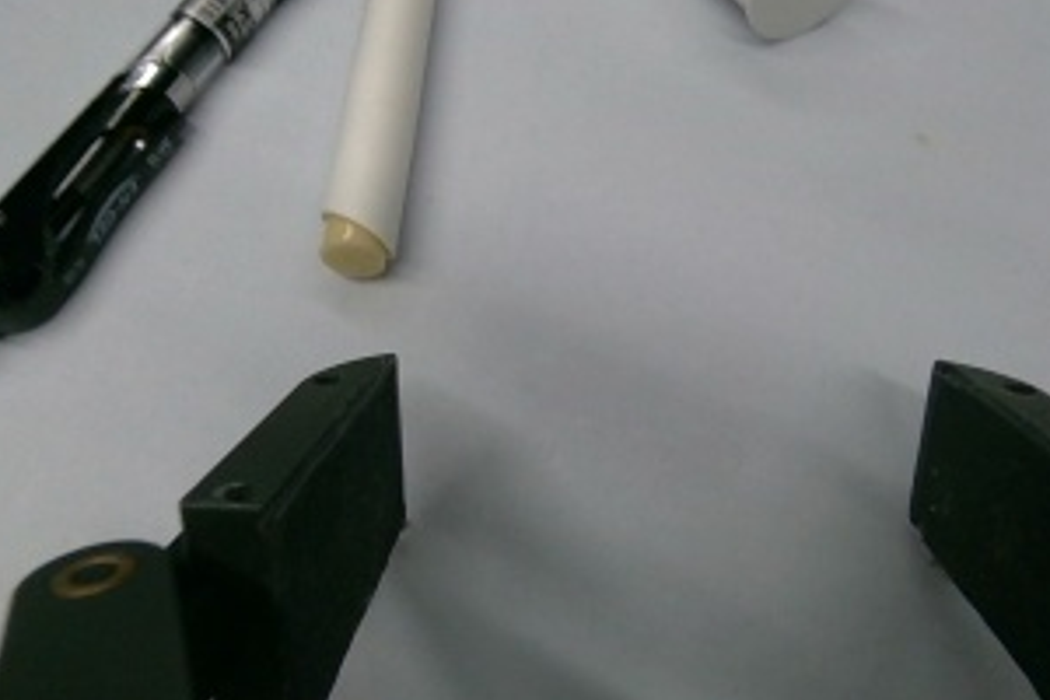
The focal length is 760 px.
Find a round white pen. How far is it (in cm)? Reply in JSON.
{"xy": [365, 194], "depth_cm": 12.0}
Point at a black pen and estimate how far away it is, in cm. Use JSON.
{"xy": [5, 285], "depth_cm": 11.7}
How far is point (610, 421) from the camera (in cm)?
11.4
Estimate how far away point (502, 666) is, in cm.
9.9
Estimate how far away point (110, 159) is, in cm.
12.9
